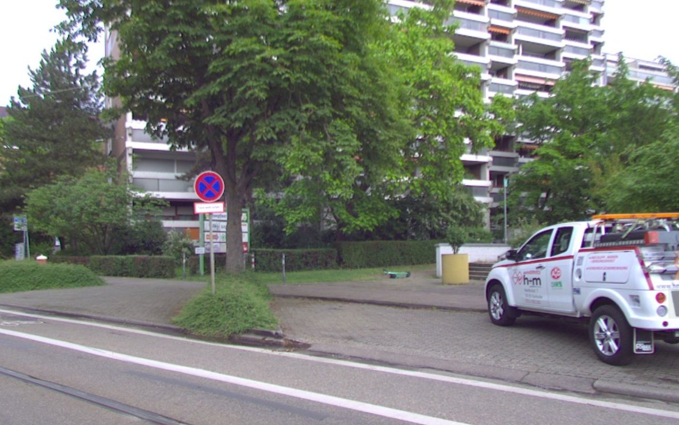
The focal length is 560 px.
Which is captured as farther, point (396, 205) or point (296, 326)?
point (396, 205)

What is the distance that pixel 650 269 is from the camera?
270 inches

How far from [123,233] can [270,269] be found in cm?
944

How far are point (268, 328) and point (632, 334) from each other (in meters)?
5.43

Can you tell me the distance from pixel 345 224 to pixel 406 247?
3.87 m

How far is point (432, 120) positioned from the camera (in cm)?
2626

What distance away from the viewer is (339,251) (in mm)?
26610

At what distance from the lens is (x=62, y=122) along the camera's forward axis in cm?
3413

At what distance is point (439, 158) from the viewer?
29.0 m

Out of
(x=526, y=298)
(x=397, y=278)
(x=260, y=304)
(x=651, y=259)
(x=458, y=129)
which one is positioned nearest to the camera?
(x=651, y=259)

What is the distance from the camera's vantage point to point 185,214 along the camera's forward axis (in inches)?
1350

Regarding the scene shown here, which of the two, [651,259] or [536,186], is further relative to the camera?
[536,186]

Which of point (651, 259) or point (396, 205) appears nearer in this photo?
point (651, 259)

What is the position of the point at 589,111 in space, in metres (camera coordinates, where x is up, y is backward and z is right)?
(7.20, -43.86, 18.31)

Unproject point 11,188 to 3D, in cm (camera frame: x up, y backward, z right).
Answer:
(150, -3391, -2099)

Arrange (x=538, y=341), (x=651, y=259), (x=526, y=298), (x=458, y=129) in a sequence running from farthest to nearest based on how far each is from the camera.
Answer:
(x=458, y=129)
(x=526, y=298)
(x=538, y=341)
(x=651, y=259)

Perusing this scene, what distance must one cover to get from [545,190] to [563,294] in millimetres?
35447

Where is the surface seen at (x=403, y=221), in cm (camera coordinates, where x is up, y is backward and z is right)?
(-47, -2897, 320)

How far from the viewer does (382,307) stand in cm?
1348

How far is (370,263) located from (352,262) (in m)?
0.96

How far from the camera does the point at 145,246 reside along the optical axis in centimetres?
3111

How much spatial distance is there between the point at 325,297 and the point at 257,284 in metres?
1.96

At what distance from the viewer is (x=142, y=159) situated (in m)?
33.1
